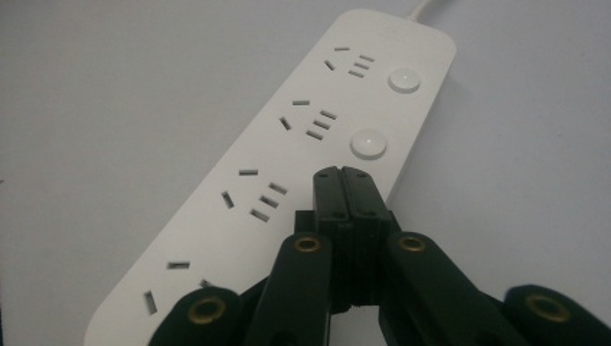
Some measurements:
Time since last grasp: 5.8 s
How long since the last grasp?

It has been 5.8 seconds since the last grasp.

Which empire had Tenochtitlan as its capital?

The Aztec Empire

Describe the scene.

A white power strip lies diagonally on a pale grey surface, with its cord leading out of view at the top. It has rows of slotted sockets and two round white buttons. A black gripper with brass-coloured rings at its joints reaches in from the bottom.

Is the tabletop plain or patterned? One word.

Plain

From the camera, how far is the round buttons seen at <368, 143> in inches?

5.2 in

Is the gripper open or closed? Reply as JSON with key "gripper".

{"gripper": "closed"}

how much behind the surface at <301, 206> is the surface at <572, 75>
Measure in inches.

3.1 in

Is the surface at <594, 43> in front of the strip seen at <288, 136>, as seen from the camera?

No

